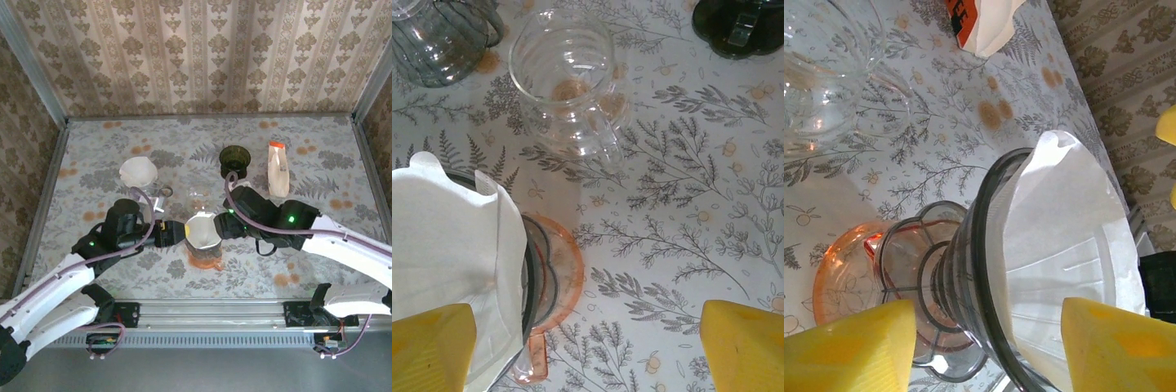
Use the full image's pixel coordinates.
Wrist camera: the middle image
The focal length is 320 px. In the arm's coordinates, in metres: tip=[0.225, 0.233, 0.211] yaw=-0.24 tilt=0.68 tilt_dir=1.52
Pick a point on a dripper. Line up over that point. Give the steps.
Dripper: pixel (529, 282)
Where the gripper would land: (618, 286)
Error right in the picture ≈ -0.030 m
Error up in the picture ≈ 0.009 m
Picture right, in the arm's axes = (cos(yaw), sin(yaw)) = (cos(-0.24), sin(-0.24)) = (0.971, -0.238)
Picture up, in the arm's axes = (-sin(yaw), cos(yaw)) = (0.238, 0.971)
Move = error right × picture right + error up × picture up = -0.030 × (0.971, -0.238) + 0.009 × (0.238, 0.971) = (-0.027, 0.016) m
New position = tip + move = (0.225, 0.233) + (-0.027, 0.016) = (0.198, 0.249) m
Length of the move = √((-0.027)² + 0.016²) = 0.031 m
Already lined up (within 0.02 m)? 0.031 ≥ 0.02, so no
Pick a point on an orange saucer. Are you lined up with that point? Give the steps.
Orange saucer: pixel (569, 269)
Where the gripper would land: (618, 286)
Error right in the picture ≈ -0.044 m
Error up in the picture ≈ 0.015 m
Picture right, in the arm's axes = (cos(yaw), sin(yaw)) = (cos(-0.24), sin(-0.24)) = (0.971, -0.238)
Picture up, in the arm's axes = (-sin(yaw), cos(yaw)) = (0.238, 0.971)
Move = error right × picture right + error up × picture up = -0.044 × (0.971, -0.238) + 0.015 × (0.238, 0.971) = (-0.039, 0.025) m
New position = tip + move = (0.225, 0.233) + (-0.039, 0.025) = (0.186, 0.258) m
Length of the move = √((-0.039)² + 0.025²) = 0.046 m
Lined up (within 0.02 m)? 0.046 ≥ 0.02, so no
